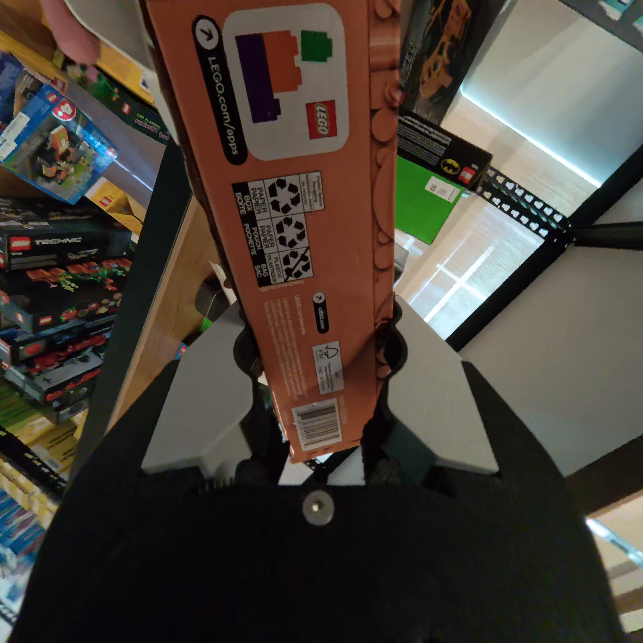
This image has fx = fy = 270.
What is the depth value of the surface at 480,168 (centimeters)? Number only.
33.6
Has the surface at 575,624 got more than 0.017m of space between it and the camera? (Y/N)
Y
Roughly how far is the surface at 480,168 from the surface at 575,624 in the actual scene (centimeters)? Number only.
41.1
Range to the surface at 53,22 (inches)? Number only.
5.4
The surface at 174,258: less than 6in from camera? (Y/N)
N
